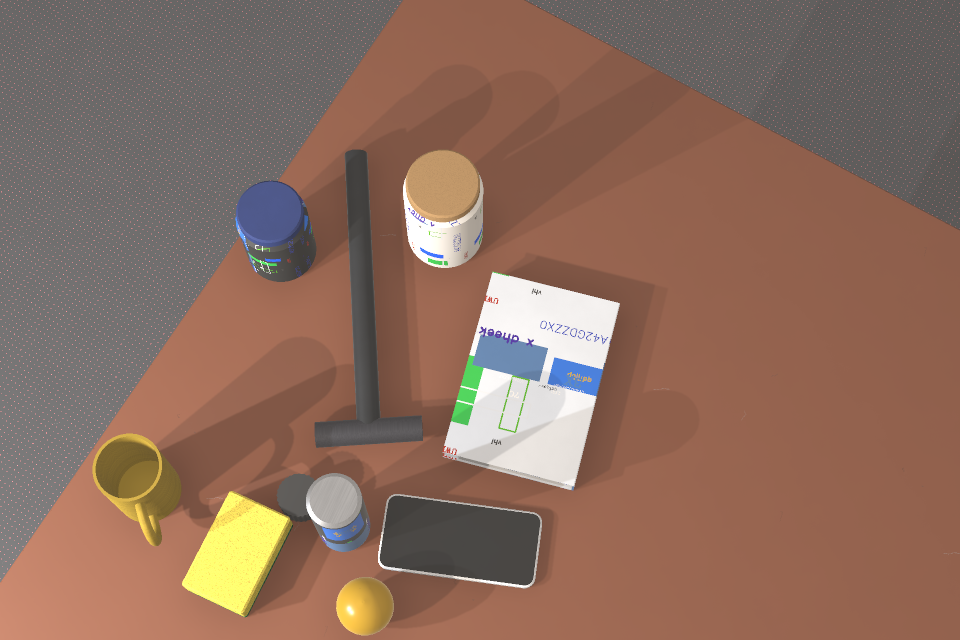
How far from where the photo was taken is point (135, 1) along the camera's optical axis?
277.8cm

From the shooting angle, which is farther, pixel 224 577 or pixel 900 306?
pixel 900 306

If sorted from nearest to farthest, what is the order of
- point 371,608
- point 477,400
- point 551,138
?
point 371,608 < point 477,400 < point 551,138

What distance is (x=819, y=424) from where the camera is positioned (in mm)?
1655

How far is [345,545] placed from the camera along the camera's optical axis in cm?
157.5

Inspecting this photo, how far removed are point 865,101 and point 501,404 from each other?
1340 millimetres

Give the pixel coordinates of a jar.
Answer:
(275, 231)

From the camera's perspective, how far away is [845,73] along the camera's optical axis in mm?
2738

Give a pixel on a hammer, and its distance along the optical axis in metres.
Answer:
[364, 330], 1.659 metres

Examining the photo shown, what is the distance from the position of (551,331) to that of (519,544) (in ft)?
0.738

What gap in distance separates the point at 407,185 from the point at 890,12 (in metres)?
1.486

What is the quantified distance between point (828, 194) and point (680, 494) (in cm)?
37.6

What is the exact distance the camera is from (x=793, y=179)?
1.741 m

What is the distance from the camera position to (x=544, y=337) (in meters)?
1.661

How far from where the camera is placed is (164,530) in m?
1.618

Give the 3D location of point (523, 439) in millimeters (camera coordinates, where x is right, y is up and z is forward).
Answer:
(45, -122, 1626)

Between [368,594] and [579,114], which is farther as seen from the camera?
[579,114]

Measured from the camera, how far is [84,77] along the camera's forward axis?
2731 millimetres

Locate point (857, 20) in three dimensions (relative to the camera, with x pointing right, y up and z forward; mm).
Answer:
(658, 522, 2771)
